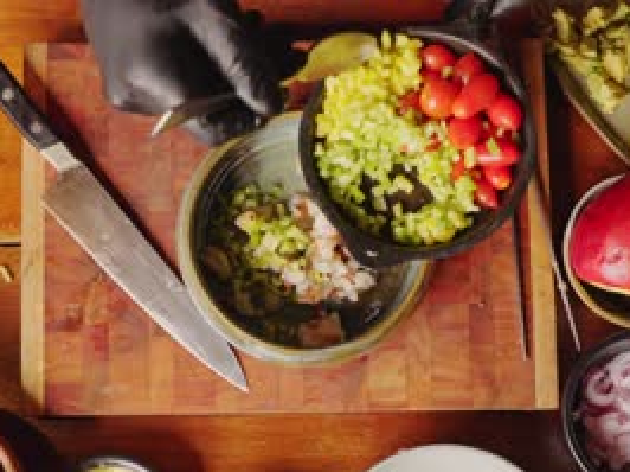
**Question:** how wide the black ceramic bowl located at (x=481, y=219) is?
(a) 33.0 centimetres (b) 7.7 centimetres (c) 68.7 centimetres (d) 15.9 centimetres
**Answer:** (d) 15.9 centimetres

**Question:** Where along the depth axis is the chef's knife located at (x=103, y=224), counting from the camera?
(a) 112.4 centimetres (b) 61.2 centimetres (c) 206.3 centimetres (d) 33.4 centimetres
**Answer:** (a) 112.4 centimetres

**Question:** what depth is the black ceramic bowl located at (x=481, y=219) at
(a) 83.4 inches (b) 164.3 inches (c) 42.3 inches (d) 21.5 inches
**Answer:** (c) 42.3 inches

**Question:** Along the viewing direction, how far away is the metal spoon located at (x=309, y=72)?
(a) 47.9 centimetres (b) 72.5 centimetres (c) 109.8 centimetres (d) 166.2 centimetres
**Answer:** (c) 109.8 centimetres

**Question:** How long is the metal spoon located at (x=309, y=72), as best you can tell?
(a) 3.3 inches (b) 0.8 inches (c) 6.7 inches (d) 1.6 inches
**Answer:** (c) 6.7 inches

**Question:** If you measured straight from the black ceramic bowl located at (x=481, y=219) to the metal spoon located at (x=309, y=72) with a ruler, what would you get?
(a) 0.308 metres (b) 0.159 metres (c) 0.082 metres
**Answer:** (b) 0.159 metres

